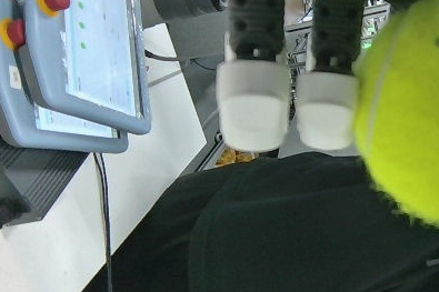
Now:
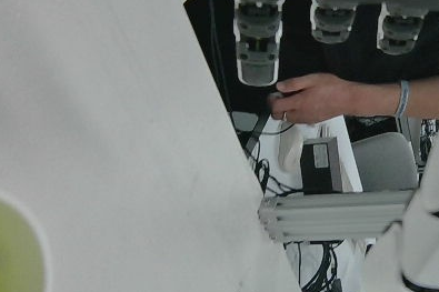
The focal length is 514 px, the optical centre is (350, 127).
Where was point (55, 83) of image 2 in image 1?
out of view
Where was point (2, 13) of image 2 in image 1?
out of view
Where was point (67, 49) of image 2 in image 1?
out of view
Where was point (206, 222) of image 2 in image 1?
out of view
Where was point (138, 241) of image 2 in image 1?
out of view
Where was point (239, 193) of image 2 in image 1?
out of view
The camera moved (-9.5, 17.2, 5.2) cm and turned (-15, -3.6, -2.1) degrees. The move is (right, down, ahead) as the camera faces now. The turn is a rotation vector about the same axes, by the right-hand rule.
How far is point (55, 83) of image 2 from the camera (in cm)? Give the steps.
Same point in image 1: out of view, so can't triangulate
Estimated depth ≈ 40.8 cm
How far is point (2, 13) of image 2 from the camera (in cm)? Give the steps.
Same point in image 1: out of view, so can't triangulate
Estimated depth ≈ 36.6 cm
